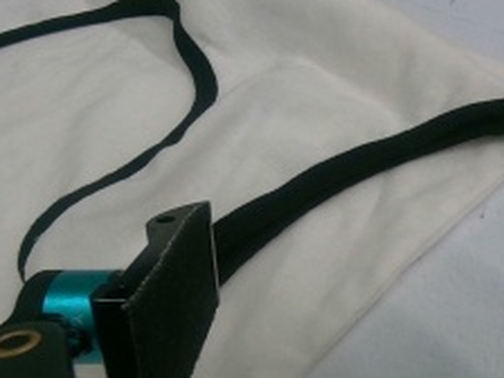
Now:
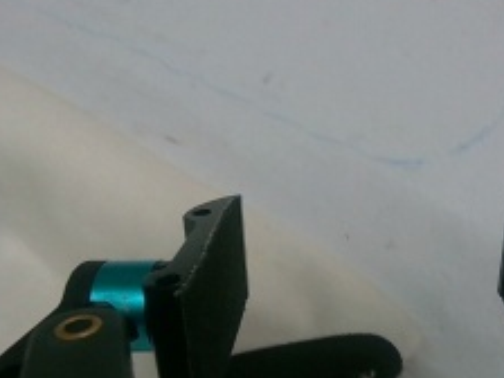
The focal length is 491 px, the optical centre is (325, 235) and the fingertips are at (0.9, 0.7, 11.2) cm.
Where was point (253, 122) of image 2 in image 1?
[447, 21]
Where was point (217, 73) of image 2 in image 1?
out of view
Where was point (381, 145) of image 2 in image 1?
out of view
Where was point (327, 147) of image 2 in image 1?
[502, 35]
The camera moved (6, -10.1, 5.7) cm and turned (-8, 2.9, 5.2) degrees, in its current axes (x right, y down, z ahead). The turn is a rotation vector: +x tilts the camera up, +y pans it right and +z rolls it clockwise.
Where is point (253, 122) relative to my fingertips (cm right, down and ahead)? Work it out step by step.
Same point in image 1: (447, 21)
Lens distortion: small
Corrected for the turn = (447, 21) rotated by (8, -2.9, -5.2) degrees = (405, -74)
Disparity in y = -74 - 122 = -196 px
Pixels from centre = -74 - 235 = -309 px
Depth = (focal length * move down - pixels from centre * move ahead) / disparity = (491 * (-10.1) - (-309) * 5.7) / (-196) = (-4959.1 - (-1761.3)) / (-196) = -3197.8 / (-196) = 16.3 cm
Right of the camera = (x - centre x) * depth / focal length = (253 - 325) * 16.3 / 491 = -2.4 cm
Down from the camera = (y - centre y) * depth / focal length = (122 - 235) * 16.3 / 491 = -3.8 cm
From the fingertips = (right, down, depth) - fingertips = (-2.4, -3.8, 16.3) - (0.9, 0.7, 11.2) = (-3.3, -4.5, 5.1) cm
Between the fingers? no
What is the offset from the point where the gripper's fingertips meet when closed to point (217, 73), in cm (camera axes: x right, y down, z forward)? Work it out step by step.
Same point in image 1: out of view, so can't triangulate
Estimated depth: about 17.3 cm
Right of the camera = (x - centre x) * depth / focal length = (217 - 325) * 17.3 / 491 = -3.8 cm
Down from the camera = (y - centre y) * depth / focal length = (73 - 235) * 17.3 / 491 = -5.7 cm
From the fingertips = (right, down, depth) - fingertips = (-3.8, -5.7, 17.3) - (0.9, 0.7, 11.2) = (-4.7, -6.4, 6.1) cm
Between the fingers? no
